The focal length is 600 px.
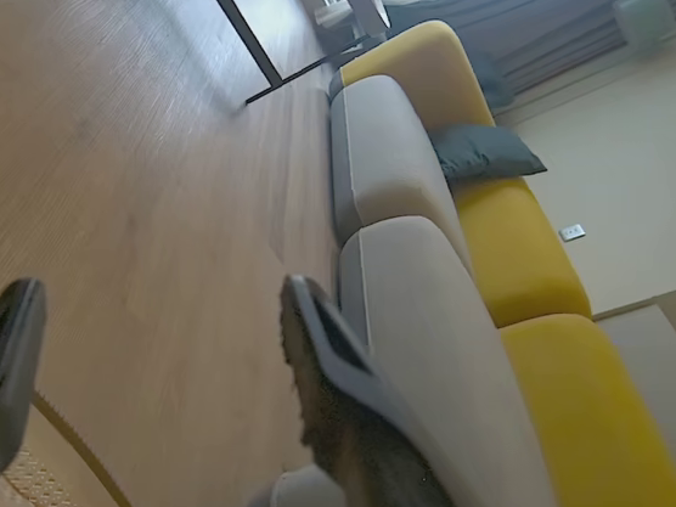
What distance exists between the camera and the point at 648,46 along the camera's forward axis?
382.0 cm

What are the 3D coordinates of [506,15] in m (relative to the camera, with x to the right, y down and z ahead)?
(0.949, -1.388, 3.728)

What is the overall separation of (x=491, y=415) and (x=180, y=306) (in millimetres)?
692

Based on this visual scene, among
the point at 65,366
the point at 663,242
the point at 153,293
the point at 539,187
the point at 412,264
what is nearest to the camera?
the point at 65,366

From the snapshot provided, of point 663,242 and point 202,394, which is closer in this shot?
point 202,394

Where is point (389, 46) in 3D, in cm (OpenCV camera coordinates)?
(24.1, -100.9, 301.3)

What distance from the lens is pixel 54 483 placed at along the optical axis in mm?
486

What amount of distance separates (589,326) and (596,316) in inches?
15.46

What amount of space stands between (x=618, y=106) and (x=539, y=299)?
1.785 metres

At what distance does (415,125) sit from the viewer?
2554 mm

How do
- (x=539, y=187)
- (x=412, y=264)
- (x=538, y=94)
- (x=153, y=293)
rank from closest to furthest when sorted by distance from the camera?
(x=153, y=293)
(x=412, y=264)
(x=539, y=187)
(x=538, y=94)

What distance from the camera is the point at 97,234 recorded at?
0.852 metres

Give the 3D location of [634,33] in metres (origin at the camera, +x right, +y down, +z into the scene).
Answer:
(1.625, -1.247, 3.769)

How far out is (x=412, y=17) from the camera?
3669 millimetres

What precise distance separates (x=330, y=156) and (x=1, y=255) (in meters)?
1.939

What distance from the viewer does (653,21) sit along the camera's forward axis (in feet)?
12.254

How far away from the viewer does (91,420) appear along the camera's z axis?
707 mm

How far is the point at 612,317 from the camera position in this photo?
245.8cm

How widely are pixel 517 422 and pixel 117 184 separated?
1.073 meters

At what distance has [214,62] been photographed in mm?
1657

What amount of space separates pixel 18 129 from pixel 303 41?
8.024 ft

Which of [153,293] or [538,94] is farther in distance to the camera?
[538,94]
